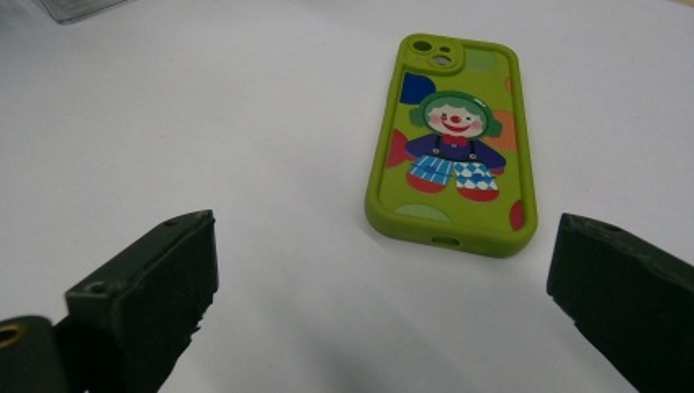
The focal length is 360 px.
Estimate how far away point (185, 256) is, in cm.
7.4
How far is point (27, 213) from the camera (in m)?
0.17
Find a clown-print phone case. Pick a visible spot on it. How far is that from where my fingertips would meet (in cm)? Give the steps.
Where the fingertips would meet: at (374, 217), depth ≈ 11.2 cm
Clown-print phone case: at (452, 192), depth ≈ 16.4 cm
Ahead = object depth − fingertip depth = 16.4 − 11.2 = 5.2 cm
Right of the fingertips ≈ 4.0 cm
Down from the fingertips ≈ -0.8 cm
Distance = √(ahead² + right² + down²) = √(5.2² + 4.0² + (-0.8)²) = 6.6 cm
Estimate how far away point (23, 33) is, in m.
0.27
